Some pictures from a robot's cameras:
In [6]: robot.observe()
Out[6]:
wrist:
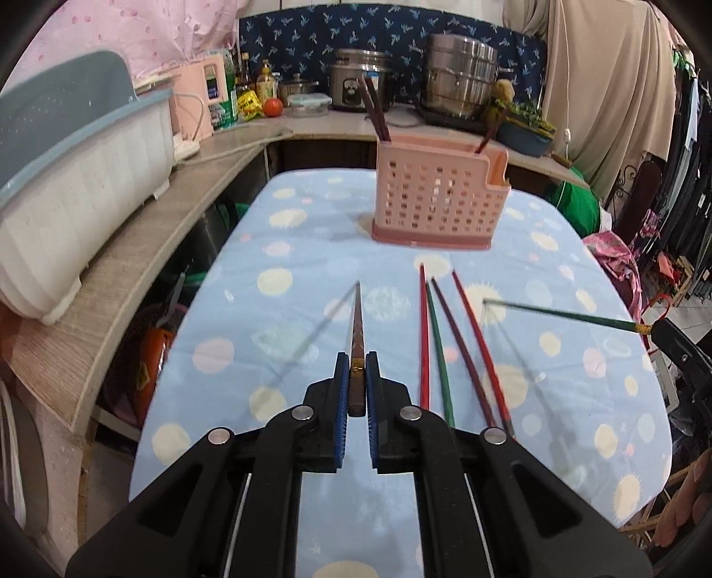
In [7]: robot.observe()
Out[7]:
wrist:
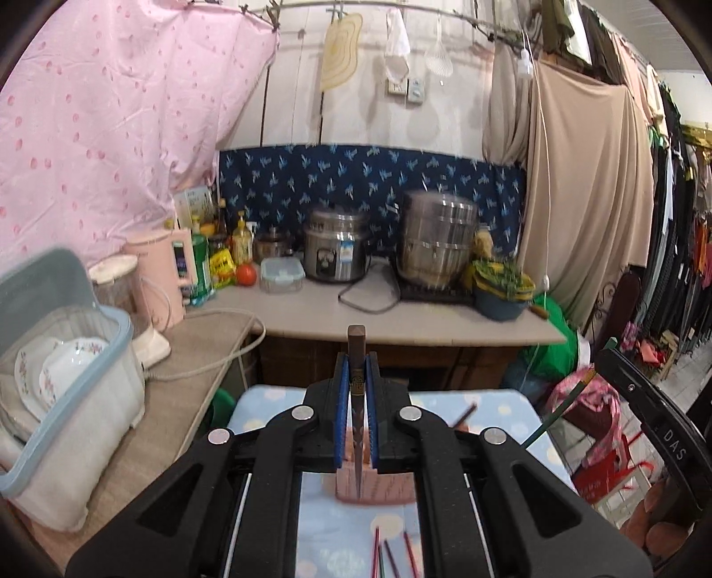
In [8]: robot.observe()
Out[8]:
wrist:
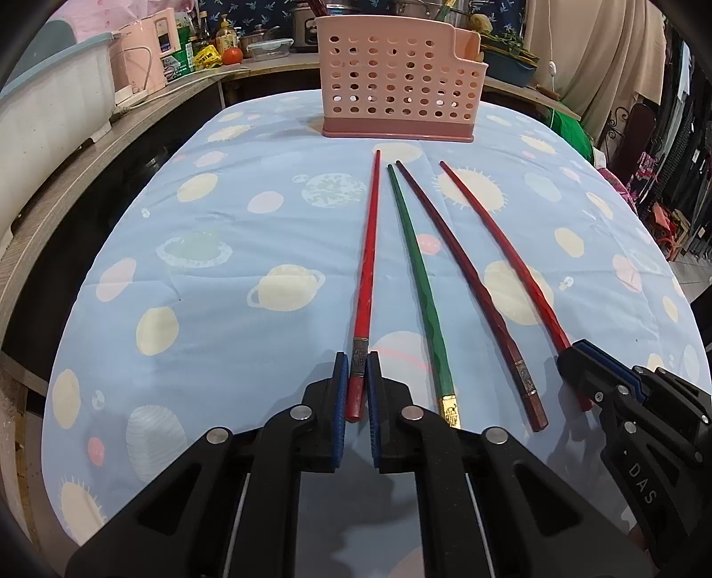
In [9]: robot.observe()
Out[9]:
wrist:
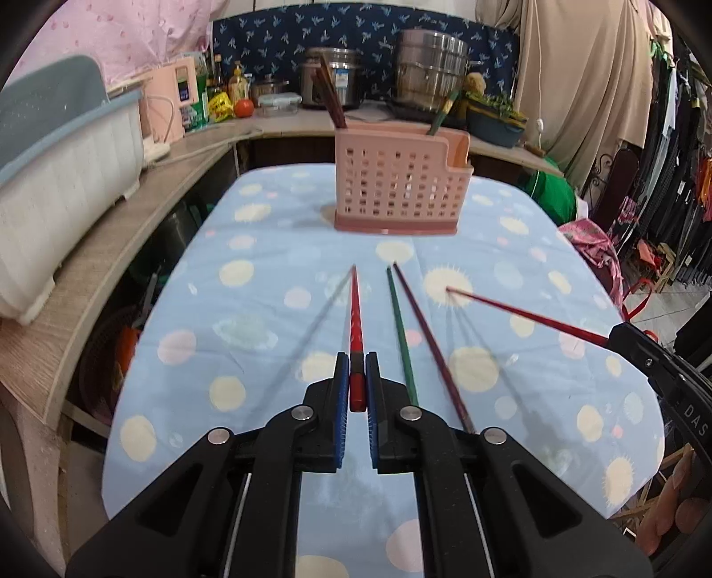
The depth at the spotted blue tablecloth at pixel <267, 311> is twenty-eight centimetres.
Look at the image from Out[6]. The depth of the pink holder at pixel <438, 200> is thirty-three centimetres.
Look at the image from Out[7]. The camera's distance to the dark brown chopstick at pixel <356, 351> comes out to eleven centimetres.
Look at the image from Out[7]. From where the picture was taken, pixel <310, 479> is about thirty-seven centimetres away.
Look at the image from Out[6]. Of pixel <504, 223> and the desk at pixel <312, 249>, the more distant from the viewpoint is pixel <504, 223>.
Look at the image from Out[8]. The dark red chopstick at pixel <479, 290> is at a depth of fifteen centimetres.
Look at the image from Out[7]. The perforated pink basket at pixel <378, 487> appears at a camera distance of thirty-one centimetres.
